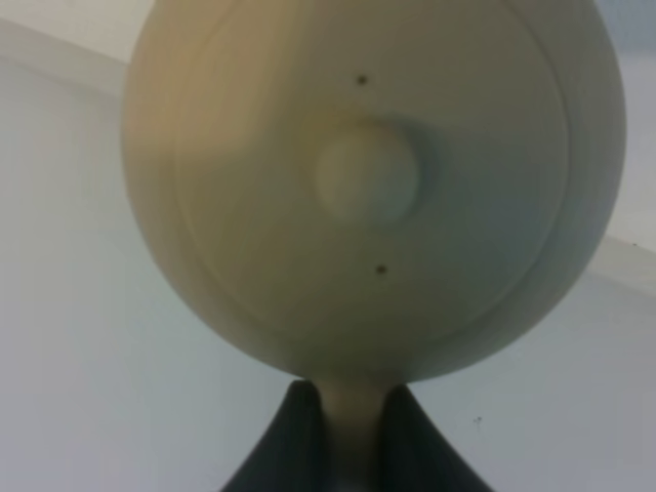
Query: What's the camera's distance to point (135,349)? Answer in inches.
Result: I'd estimate 12.3 in.
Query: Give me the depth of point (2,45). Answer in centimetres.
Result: 29.7 cm from the camera.
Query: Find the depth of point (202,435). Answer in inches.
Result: Somewhere near 12.3 in.
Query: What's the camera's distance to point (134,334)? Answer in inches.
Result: Approximately 12.3 in.
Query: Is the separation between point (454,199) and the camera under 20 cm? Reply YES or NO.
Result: YES.
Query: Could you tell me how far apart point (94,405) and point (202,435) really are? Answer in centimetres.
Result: 5.5 cm
